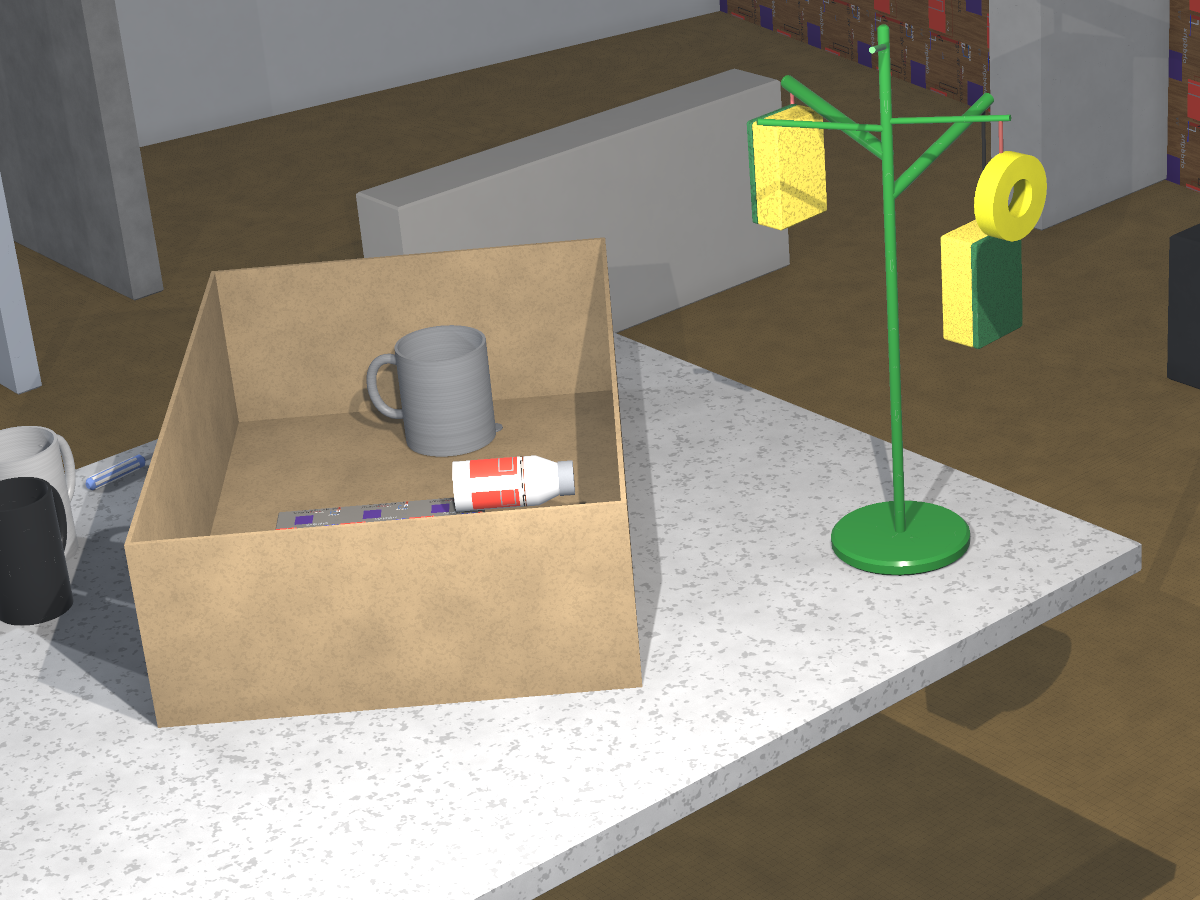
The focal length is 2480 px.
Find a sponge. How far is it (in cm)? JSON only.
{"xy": [980, 286], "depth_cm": 214.1}
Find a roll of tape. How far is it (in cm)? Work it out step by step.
Position in the image: (998, 191)
Edges: (999, 238), (1021, 153)
Size in the image = √((1021 - 999)² + (238 - 153)²) = 88 px
Actual size ≈ 7.1 cm
Depth = focal length × actual size / size in the image = 2480 × 7.1 / 88 = 200.1 cm
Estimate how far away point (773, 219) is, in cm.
217.7
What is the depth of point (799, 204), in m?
2.182
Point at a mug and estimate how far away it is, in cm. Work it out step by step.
Position in the image: (440, 390)
Edges: (422, 329), (436, 455)
Size in the image = √((436 - 422)² + (455 - 329)²) = 127 px
Actual size ≈ 13.2 cm
Depth = focal length × actual size / size in the image = 2480 × 13.2 / 127 = 257.8 cm
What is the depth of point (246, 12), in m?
5.584
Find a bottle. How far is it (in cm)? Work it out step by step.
Position in the image: (510, 482)
Edges: (453, 486), (573, 477)
Size in the image = √((573 - 453)² + (486 - 477)²) = 120 px
Actual size ≈ 10.4 cm
Depth = focal length × actual size / size in the image = 2480 × 10.4 / 120 = 214.9 cm
